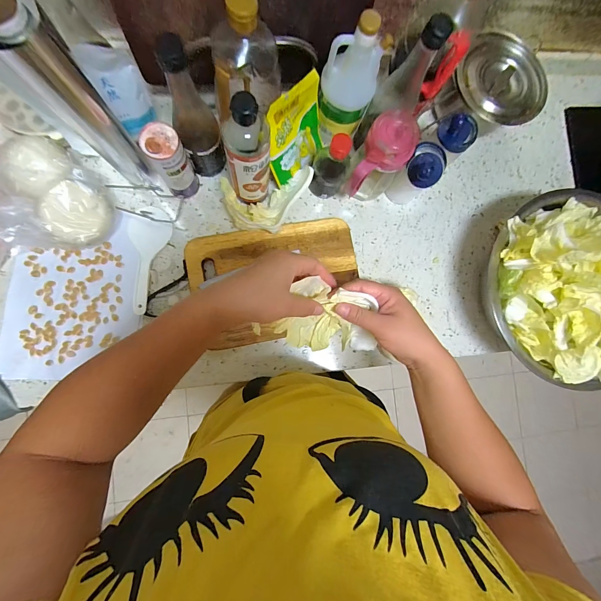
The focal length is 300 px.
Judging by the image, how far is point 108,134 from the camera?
0.418m

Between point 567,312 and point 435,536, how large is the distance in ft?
1.493

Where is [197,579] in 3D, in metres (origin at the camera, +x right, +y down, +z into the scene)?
(-0.057, 0.155, 0.168)

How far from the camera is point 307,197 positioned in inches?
22.91

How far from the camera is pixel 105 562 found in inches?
7.37

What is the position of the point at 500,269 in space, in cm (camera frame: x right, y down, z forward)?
(33.6, -5.3, 51.0)

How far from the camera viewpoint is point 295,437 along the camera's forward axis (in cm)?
26.2

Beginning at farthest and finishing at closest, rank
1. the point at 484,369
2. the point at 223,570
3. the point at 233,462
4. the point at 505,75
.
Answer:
1. the point at 484,369
2. the point at 505,75
3. the point at 233,462
4. the point at 223,570

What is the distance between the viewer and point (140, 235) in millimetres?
530

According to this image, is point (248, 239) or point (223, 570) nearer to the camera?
point (223, 570)

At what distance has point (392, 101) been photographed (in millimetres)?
496

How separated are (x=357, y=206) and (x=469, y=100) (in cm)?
26.2

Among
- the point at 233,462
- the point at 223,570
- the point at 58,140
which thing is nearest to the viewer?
the point at 223,570

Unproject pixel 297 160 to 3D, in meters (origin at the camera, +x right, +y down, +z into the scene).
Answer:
(-0.005, -0.243, 0.526)

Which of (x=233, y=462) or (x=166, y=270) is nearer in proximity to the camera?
(x=233, y=462)

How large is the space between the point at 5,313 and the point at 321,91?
63.1cm

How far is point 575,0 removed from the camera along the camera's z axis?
53.3 centimetres

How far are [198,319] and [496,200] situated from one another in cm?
66.4

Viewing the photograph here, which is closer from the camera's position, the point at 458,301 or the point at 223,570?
the point at 223,570

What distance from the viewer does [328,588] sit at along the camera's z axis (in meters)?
0.173

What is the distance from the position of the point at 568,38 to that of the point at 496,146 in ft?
0.746

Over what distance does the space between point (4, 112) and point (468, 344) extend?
897 mm

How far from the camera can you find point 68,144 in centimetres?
48.8
